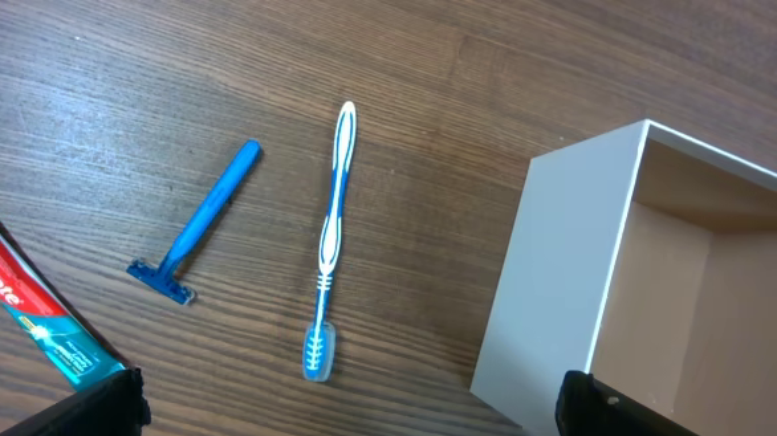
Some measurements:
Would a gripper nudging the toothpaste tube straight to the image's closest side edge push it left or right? left
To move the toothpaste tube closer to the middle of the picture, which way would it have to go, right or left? right
